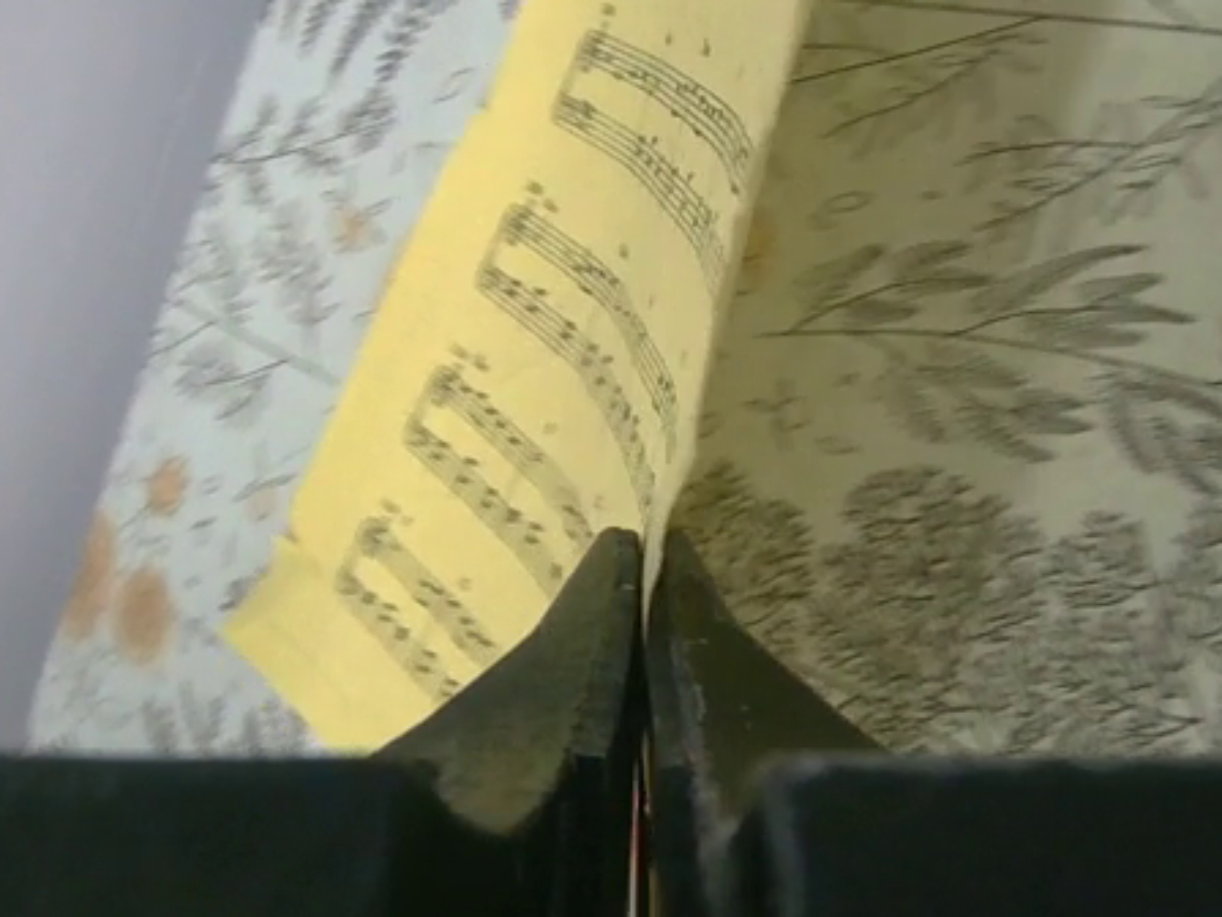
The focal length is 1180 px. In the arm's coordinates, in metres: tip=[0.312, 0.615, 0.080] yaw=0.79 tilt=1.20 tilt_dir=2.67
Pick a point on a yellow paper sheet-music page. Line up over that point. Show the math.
Yellow paper sheet-music page: pixel (505, 446)
Spot straight below the gripper: (890, 583)
Offset right in the picture ≈ -0.086 m
Offset up in the picture ≈ 0.033 m
Picture right, in the arm's axes = (cos(yaw), sin(yaw)) = (cos(0.79), sin(0.79)) = (0.704, 0.710)
Picture up, in the arm's axes = (-sin(yaw), cos(yaw)) = (-0.710, 0.704)
Move = offset right × picture right + offset up × picture up = -0.086 × (0.704, 0.710) + 0.033 × (-0.710, 0.704) = (-0.084, -0.038) m
Target = tip + move = (0.312, 0.615) + (-0.084, -0.038) = (0.228, 0.577) m
Length of the move = √((-0.084)² + (-0.038)²) = 0.092 m
Already lined up (within 0.02 m)? 0.092 ≥ 0.02, so no
